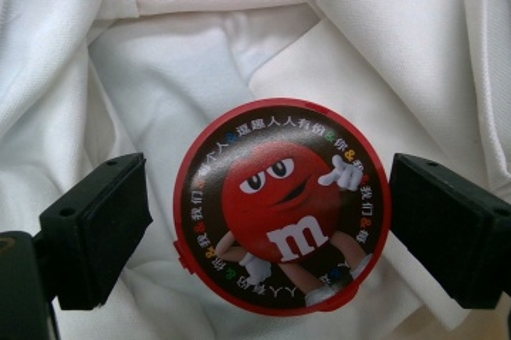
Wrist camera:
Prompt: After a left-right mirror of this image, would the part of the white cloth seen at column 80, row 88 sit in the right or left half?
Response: right

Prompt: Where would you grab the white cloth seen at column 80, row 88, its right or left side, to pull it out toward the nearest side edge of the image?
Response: left

